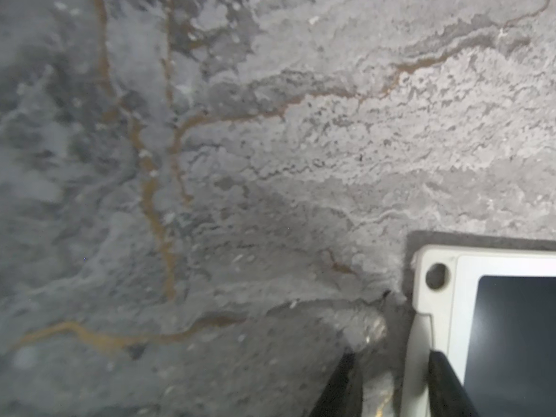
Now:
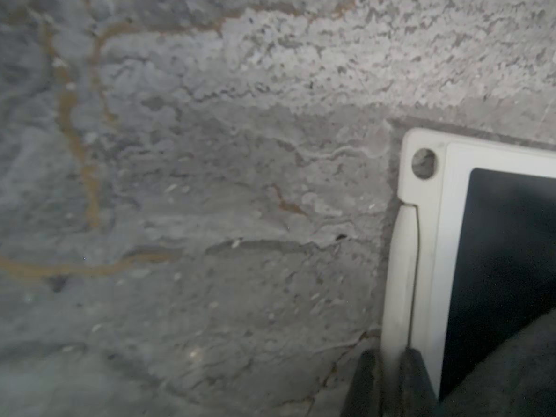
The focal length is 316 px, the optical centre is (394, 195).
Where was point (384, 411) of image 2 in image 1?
moved
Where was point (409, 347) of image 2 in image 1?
moved
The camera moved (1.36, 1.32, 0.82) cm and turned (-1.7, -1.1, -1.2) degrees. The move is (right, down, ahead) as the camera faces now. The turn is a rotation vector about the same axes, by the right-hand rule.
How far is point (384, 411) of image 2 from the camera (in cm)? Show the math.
Same point in image 1: it moved, so can't triangulate
Estimated depth ≈ 8.8 cm
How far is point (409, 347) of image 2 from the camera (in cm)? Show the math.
Same point in image 1: it moved, so can't triangulate
Estimated depth ≈ 8.8 cm
